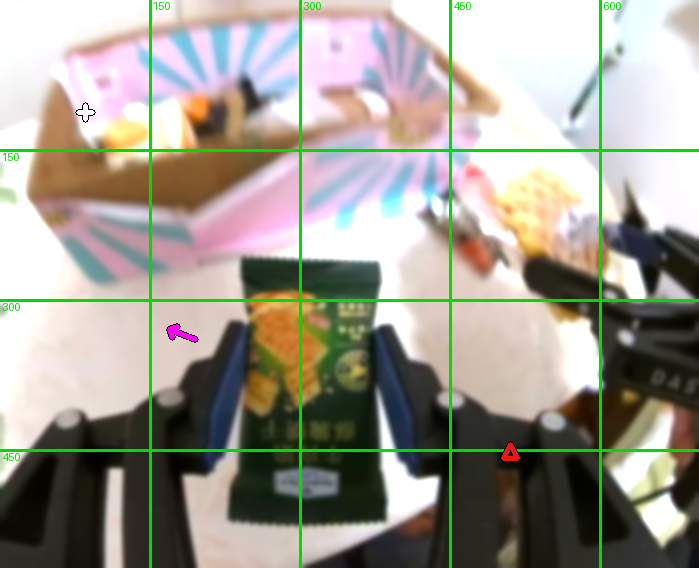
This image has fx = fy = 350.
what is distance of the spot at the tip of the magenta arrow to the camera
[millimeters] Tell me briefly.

207 mm or so.

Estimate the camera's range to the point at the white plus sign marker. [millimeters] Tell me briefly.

Estimated at 207 mm.

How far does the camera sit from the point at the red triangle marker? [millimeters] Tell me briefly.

70 mm or so.

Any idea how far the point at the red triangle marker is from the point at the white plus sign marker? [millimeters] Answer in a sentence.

The distance is about 338 mm.

